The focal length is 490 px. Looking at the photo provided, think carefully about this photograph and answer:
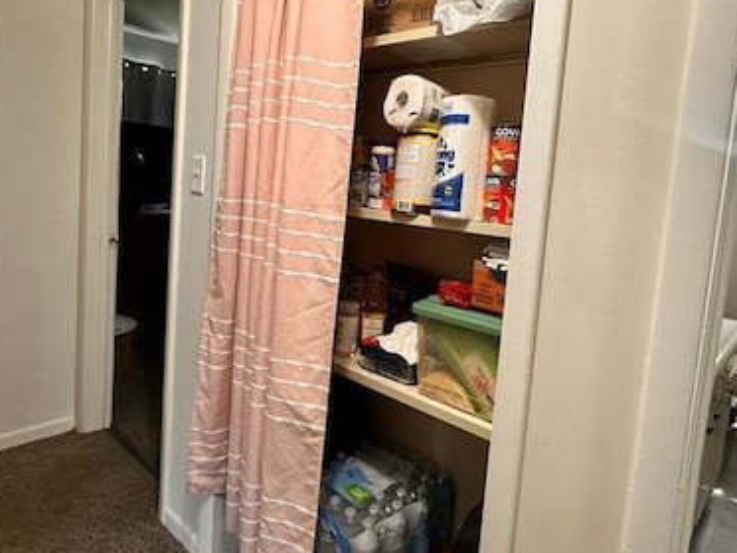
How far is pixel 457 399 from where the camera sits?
104 cm

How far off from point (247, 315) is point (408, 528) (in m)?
0.70

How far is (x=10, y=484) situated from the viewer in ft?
6.52

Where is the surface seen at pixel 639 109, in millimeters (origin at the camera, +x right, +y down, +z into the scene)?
(381, -238, 655)

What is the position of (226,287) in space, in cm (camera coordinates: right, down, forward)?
(-38, 2, 135)

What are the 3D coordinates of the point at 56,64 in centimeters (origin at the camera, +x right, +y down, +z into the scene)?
(-131, -91, 201)

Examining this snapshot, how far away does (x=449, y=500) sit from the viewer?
1.43m

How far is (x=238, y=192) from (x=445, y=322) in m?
0.65

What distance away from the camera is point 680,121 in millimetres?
621

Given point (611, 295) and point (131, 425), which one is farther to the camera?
point (131, 425)

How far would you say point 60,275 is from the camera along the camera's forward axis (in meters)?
2.24

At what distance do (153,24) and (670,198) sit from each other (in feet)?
12.8

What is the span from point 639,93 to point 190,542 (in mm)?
1783

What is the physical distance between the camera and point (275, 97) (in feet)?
3.80

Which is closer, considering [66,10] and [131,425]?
[66,10]

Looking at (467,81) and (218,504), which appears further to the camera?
(218,504)

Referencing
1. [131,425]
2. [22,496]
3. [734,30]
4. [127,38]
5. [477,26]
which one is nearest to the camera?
[734,30]

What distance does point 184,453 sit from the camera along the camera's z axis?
1695 millimetres

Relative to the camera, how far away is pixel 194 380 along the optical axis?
1611 mm

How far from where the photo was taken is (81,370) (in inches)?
91.3

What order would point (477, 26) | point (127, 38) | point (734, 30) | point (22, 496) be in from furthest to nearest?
1. point (127, 38)
2. point (22, 496)
3. point (477, 26)
4. point (734, 30)

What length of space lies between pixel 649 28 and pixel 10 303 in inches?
96.5

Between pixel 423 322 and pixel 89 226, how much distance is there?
5.75 feet
